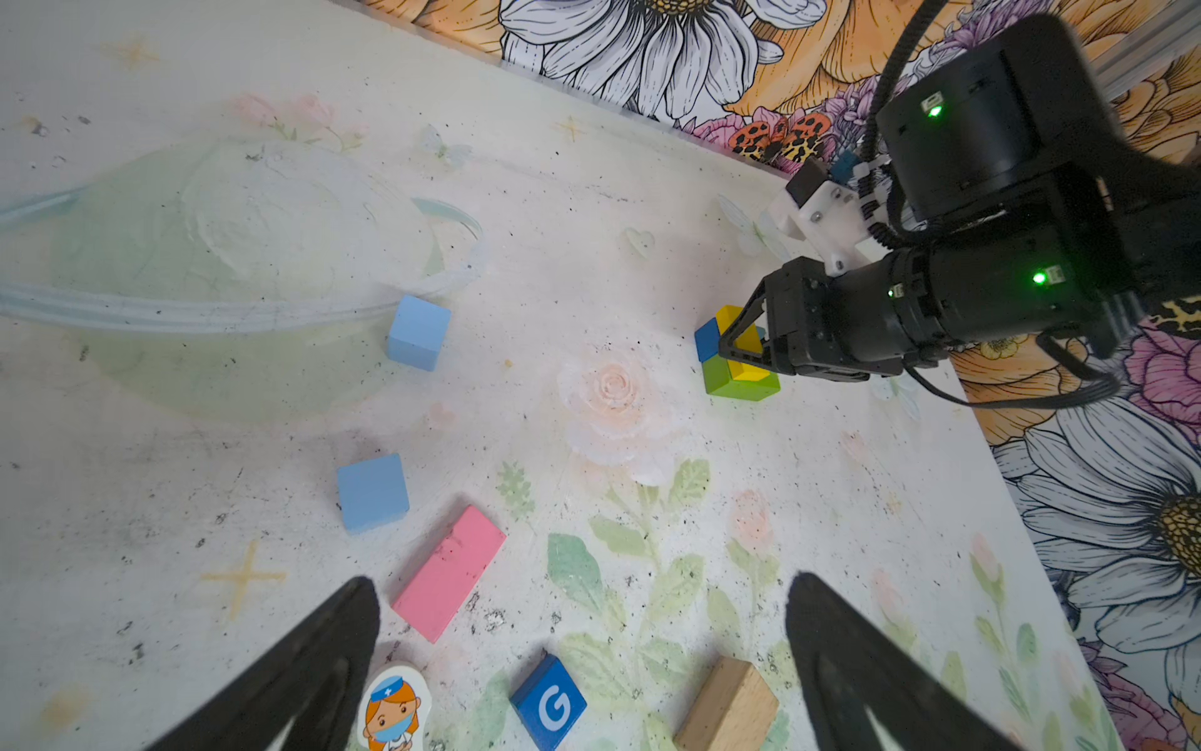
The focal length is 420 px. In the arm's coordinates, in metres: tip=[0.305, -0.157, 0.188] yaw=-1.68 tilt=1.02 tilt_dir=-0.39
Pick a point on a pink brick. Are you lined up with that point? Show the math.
Pink brick: at (448, 571)
Going straight down, the gripper lands at: (455, 606)
Gap right in the image ≈ -0.006 m
Gap up in the image ≈ 0.015 m
Image right, in the arm's axes = (cos(yaw), sin(yaw)) = (cos(-1.68), sin(-1.68)) = (-0.109, -0.994)
Image up, in the arm's axes = (-sin(yaw), cos(yaw)) = (0.994, -0.109)
Move = gap right · image right + gap up · image up = -0.006 · (-0.109, -0.994) + 0.015 · (0.994, -0.109) = (0.016, 0.004) m
New position = tip + move = (0.305, -0.157) + (0.016, 0.004) = (0.321, -0.153) m
Length of the move = √(0.016² + 0.004²) = 0.016 m
Lined up (within 0.02 m)? 0.016 < 0.02, so yes
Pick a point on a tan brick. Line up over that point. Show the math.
Tan brick: at (727, 709)
Going straight down, the gripper lands at: (455, 606)
Gap right in the image ≈ 0.163 m
Gap up in the image ≈ -0.052 m
Image right, in the arm's axes = (cos(yaw), sin(yaw)) = (cos(-1.68), sin(-1.68)) = (-0.109, -0.994)
Image up, in the arm's axes = (-sin(yaw), cos(yaw)) = (0.994, -0.109)
Move = gap right · image right + gap up · image up = 0.163 · (-0.109, -0.994) + (-0.052) · (0.994, -0.109) = (-0.069, -0.156) m
New position = tip + move = (0.305, -0.157) + (-0.069, -0.156) = (0.236, -0.313) m
Length of the move = √((-0.069)² + (-0.156)²) = 0.171 m
Lined up already (within 0.02 m)? 0.171 ≥ 0.02, so no
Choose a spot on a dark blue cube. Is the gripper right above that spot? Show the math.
Dark blue cube: at (705, 340)
Going straight down, the gripper lands at: (455, 606)
Gap right in the image ≈ 0.195 m
Gap up in the image ≈ 0.199 m
Image right, in the arm's axes = (cos(yaw), sin(yaw)) = (cos(-1.68), sin(-1.68)) = (-0.109, -0.994)
Image up, in the arm's axes = (-sin(yaw), cos(yaw)) = (0.994, -0.109)
Move = gap right · image right + gap up · image up = 0.195 · (-0.109, -0.994) + 0.199 · (0.994, -0.109) = (0.177, -0.216) m
New position = tip + move = (0.305, -0.157) + (0.177, -0.216) = (0.482, -0.373) m
Length of the move = √(0.177² + (-0.216)²) = 0.279 m
Lined up (within 0.02 m)? 0.279 ≥ 0.02, so no
